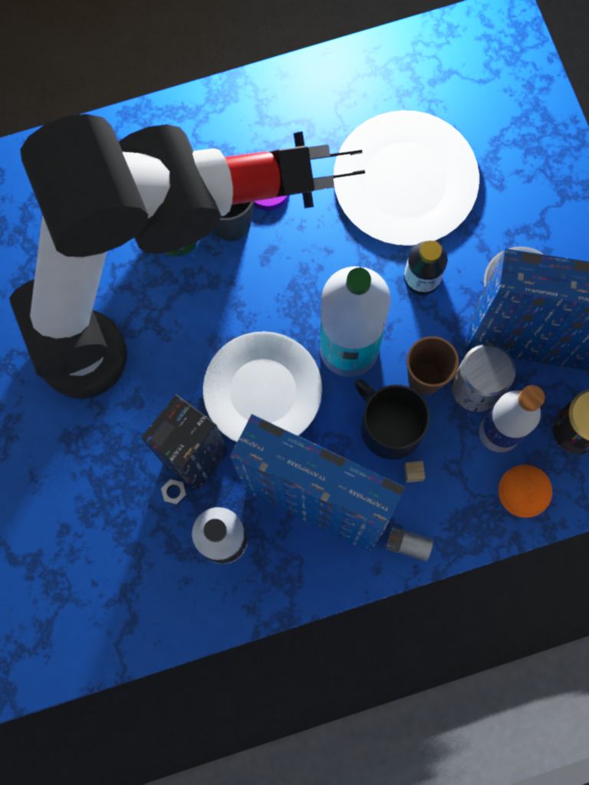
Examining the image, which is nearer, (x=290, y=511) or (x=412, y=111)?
(x=290, y=511)

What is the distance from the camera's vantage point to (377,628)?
2211 mm

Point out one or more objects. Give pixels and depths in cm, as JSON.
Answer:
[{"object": "nut", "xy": [166, 489], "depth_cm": 148.8}, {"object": "bottle", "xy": [425, 267], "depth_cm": 147.8}]

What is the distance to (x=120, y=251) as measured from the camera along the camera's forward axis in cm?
158.9

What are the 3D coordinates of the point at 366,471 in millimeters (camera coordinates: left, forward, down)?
(-83, 1195, 91)

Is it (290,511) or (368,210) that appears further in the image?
(368,210)

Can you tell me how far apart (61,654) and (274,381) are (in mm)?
491

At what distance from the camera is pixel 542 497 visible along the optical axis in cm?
143.1

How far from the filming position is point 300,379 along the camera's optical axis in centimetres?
153.1

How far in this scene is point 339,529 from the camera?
1387mm

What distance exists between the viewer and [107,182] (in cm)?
102.4

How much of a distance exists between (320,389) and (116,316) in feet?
1.084

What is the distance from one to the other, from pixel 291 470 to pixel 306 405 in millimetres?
328

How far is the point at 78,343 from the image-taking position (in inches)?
52.86

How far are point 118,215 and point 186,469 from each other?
16.08 inches

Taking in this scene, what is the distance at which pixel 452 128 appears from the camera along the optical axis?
1.610m

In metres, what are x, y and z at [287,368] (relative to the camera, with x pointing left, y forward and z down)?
(0.011, 1.539, -0.036)

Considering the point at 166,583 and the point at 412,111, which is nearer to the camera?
the point at 166,583
